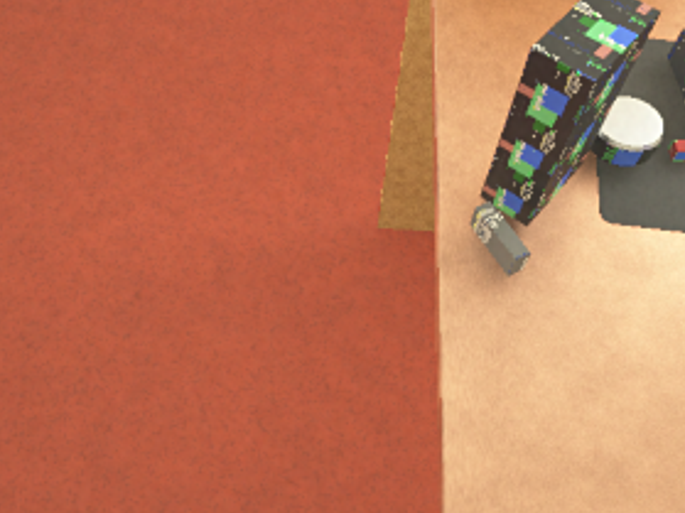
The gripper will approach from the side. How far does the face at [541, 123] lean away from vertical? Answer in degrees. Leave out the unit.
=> 0
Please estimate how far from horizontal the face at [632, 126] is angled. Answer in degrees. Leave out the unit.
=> 0
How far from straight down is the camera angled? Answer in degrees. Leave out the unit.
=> 33
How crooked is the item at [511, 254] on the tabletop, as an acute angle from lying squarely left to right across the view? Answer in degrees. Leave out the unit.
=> 62
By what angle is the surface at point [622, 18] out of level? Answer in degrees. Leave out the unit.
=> 0
